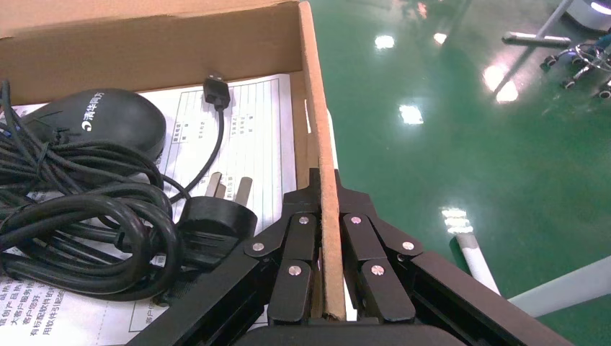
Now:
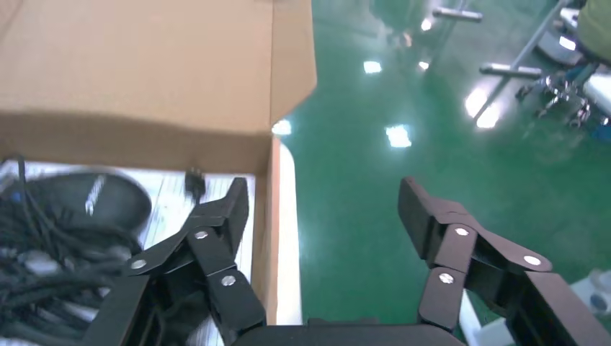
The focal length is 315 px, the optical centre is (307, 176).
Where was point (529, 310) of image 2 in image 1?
on the gripper
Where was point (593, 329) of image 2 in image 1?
on the gripper
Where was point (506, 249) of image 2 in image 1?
on the gripper
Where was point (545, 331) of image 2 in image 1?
on the gripper
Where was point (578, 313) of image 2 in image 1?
on the gripper
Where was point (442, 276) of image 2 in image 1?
on the gripper
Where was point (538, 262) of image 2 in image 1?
on the gripper
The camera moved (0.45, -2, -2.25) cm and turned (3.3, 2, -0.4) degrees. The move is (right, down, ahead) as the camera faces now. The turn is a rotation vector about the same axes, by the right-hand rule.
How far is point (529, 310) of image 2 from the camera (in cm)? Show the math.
In image 1: it moves with the camera, so can't triangulate
Estimated depth ≈ 8.3 cm
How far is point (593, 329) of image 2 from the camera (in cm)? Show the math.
In image 1: it moves with the camera, so can't triangulate
Estimated depth ≈ 7.0 cm
